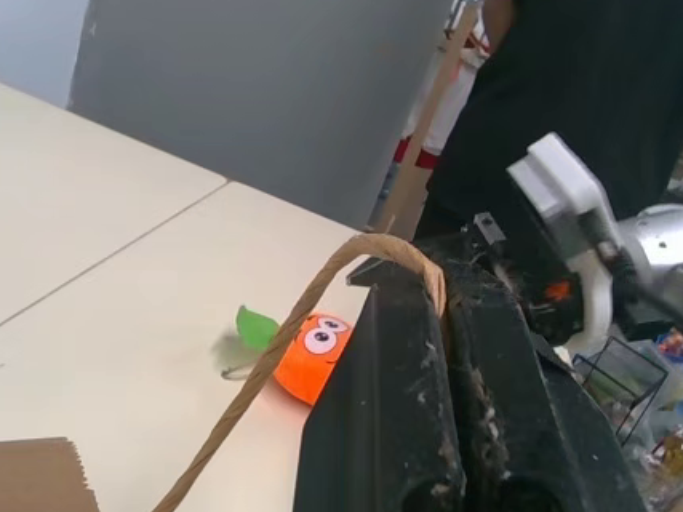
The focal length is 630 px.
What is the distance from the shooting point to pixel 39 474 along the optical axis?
13.8 centimetres

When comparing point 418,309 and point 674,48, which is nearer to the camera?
point 418,309

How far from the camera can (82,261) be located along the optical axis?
452mm

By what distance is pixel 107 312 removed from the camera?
41.0 centimetres

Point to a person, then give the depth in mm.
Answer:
[637,26], 844 mm

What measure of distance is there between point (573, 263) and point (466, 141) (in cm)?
64.8

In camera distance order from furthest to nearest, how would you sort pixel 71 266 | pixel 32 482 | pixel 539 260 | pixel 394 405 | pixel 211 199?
pixel 211 199 > pixel 71 266 > pixel 539 260 > pixel 32 482 > pixel 394 405

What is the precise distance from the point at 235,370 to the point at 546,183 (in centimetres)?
22.6

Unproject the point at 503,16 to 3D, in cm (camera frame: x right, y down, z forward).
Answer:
(23.4, -34.7, 89.0)

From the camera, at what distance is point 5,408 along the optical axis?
318mm

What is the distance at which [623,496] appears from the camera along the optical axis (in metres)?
0.059

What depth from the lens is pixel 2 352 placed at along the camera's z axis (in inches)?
13.78

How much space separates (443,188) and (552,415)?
893mm

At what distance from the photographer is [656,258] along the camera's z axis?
0.310m

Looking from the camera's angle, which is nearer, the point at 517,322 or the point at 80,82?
the point at 517,322

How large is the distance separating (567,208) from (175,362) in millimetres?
246

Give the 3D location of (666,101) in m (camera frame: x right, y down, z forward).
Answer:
(0.468, -0.223, 0.872)

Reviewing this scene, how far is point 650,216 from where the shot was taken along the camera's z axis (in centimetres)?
32.6
